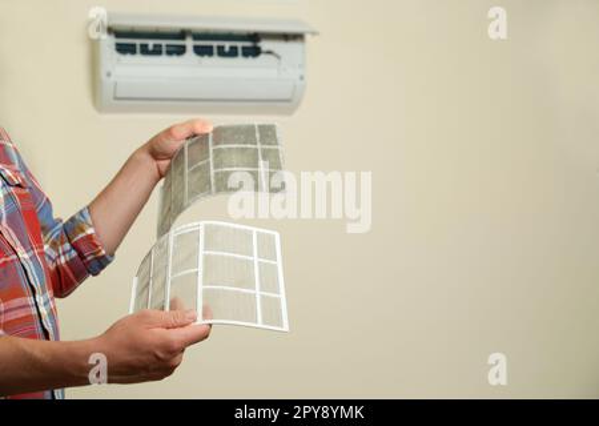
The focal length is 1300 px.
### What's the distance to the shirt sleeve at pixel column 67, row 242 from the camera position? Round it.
9 feet

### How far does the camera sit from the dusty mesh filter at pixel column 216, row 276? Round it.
8 feet

